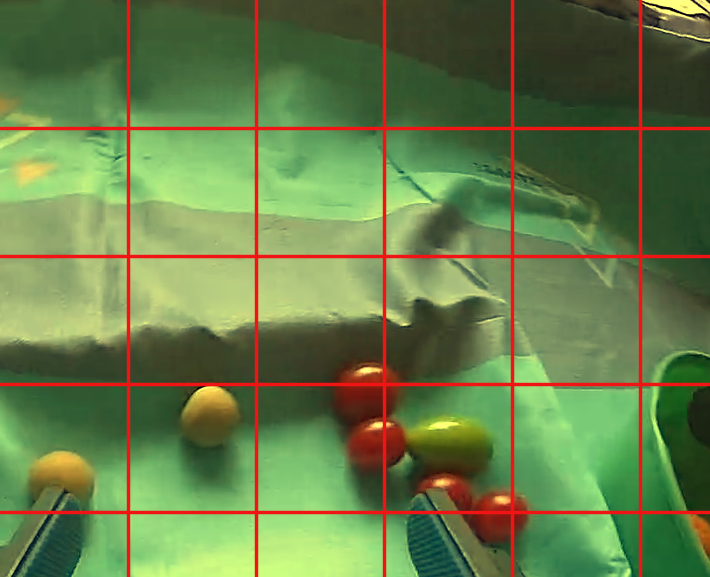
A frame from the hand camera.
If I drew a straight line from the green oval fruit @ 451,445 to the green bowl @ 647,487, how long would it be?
About 101 millimeters.
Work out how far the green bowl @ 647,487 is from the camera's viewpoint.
About 216 millimeters.
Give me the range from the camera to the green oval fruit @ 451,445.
About 245 millimeters.
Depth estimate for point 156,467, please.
About 213 millimeters.
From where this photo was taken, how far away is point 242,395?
About 249 millimeters.
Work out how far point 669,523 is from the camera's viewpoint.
About 193 millimeters.
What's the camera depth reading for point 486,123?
About 590 millimeters.
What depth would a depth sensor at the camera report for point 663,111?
About 615 millimeters.
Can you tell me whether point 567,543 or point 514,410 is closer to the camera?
Point 567,543.
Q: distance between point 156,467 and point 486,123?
About 520 millimeters.
